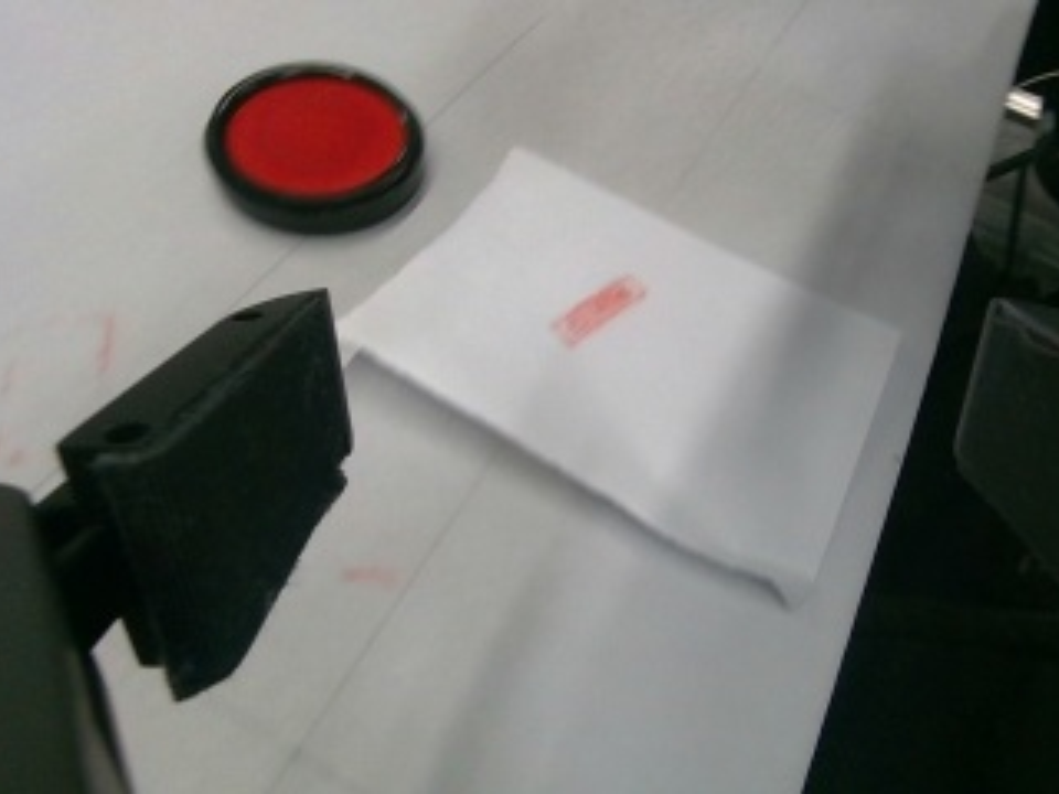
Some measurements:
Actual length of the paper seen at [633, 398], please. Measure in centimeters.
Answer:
around 15.2 cm
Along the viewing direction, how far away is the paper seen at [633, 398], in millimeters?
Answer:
around 218 mm
